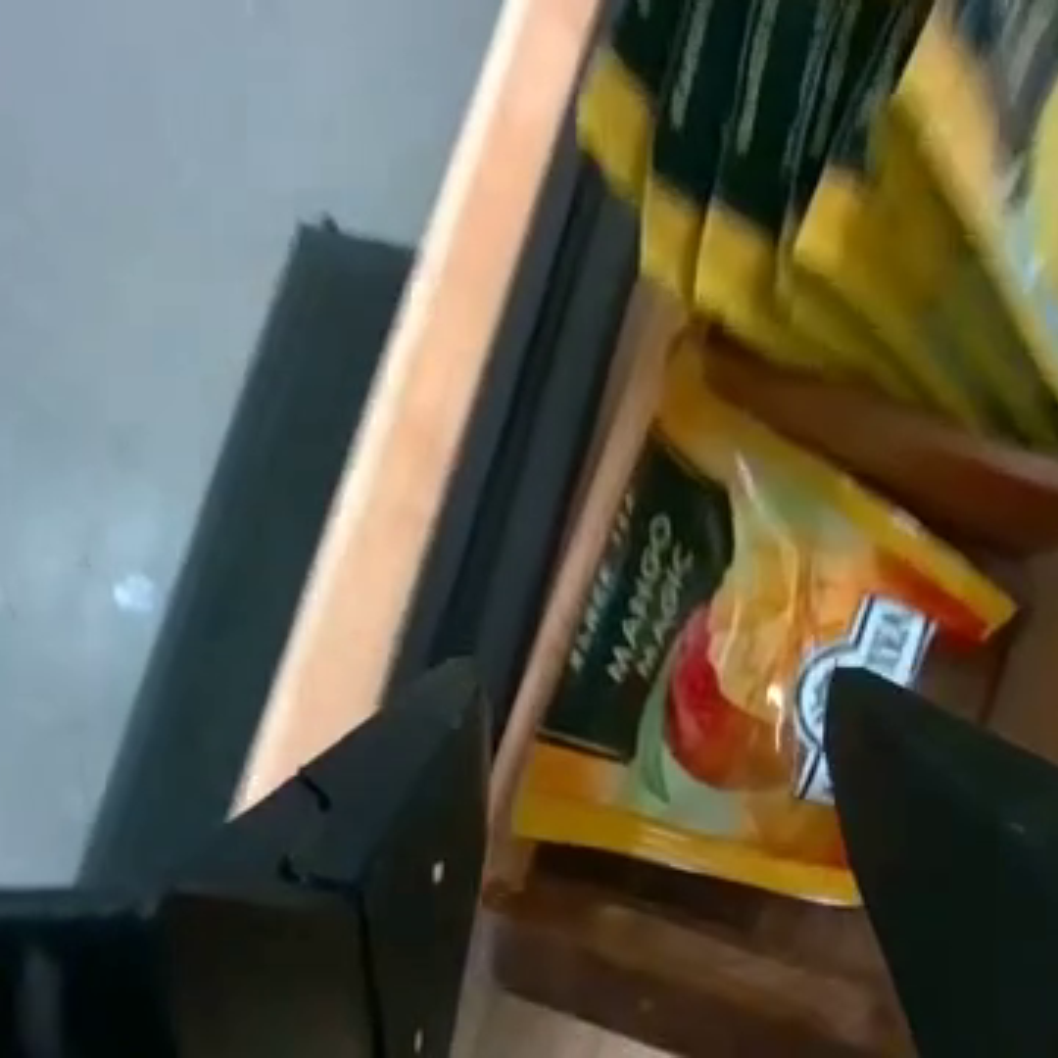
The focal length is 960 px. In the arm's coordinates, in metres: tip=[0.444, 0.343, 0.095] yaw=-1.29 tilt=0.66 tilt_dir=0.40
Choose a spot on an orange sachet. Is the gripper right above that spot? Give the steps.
Orange sachet: pixel (739, 662)
Spot straight below the gripper: (673, 734)
Offset right in the picture ≈ 0.010 m
Offset up in the picture ≈ 0.011 m
Picture right, in the arm's axes = (cos(yaw), sin(yaw)) = (cos(-1.29), sin(-1.29)) = (0.277, -0.961)
Picture up, in the arm's axes = (-sin(yaw), cos(yaw)) = (0.961, 0.277)
Move = offset right × picture right + offset up × picture up = 0.010 × (0.277, -0.961) + 0.011 × (0.961, 0.277) = (0.013, -0.007) m
Target = tip + move = (0.444, 0.343) + (0.013, -0.007) = (0.457, 0.336) m
Distance to move = √(0.013² + (-0.007)²) = 0.015 m
Lined up (within 0.02 m)? 0.015 < 0.02, so yes
